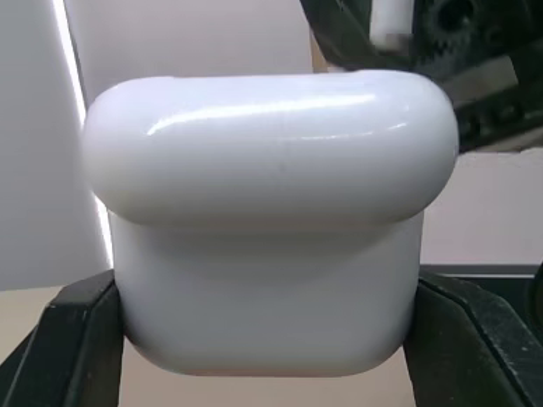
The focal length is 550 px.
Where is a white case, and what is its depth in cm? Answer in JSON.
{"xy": [269, 223], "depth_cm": 7.5}
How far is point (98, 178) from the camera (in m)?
0.073
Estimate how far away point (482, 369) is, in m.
0.067
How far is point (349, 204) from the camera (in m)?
0.072
